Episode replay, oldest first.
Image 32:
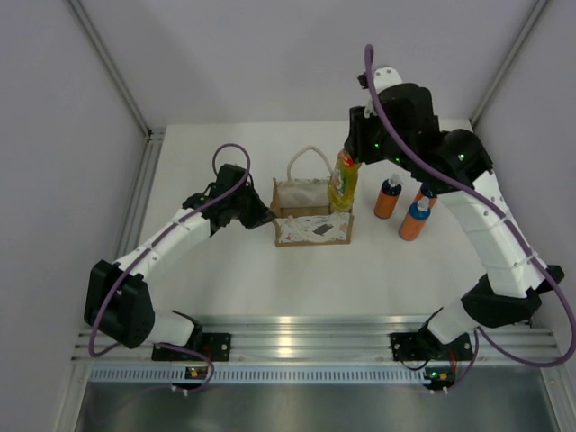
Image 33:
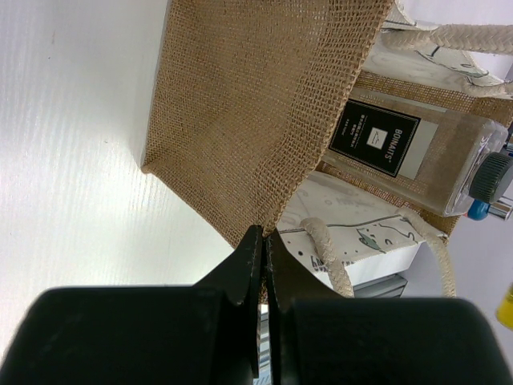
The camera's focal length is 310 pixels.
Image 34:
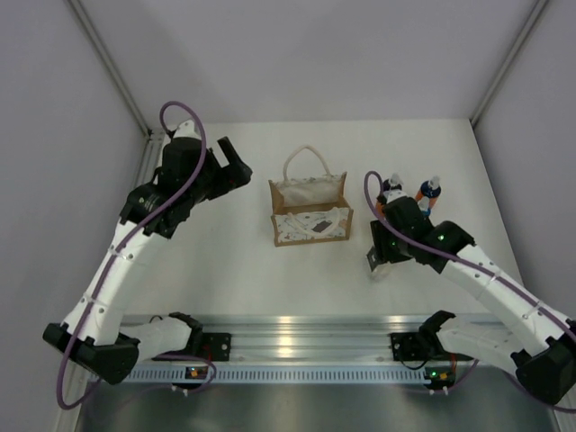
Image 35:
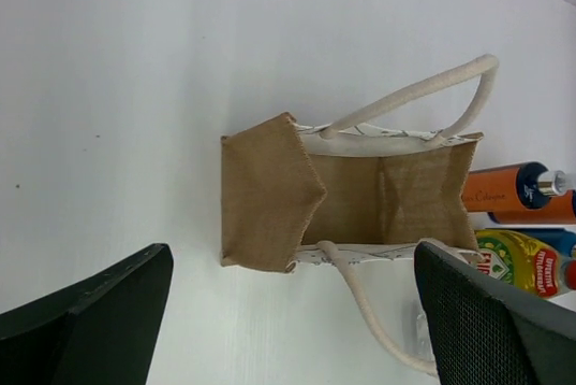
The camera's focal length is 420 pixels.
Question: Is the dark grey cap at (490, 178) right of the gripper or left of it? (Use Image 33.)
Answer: Right

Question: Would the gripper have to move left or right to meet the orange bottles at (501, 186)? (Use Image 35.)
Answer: Right

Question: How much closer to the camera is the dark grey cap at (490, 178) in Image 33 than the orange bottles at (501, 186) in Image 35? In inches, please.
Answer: 11.0 in

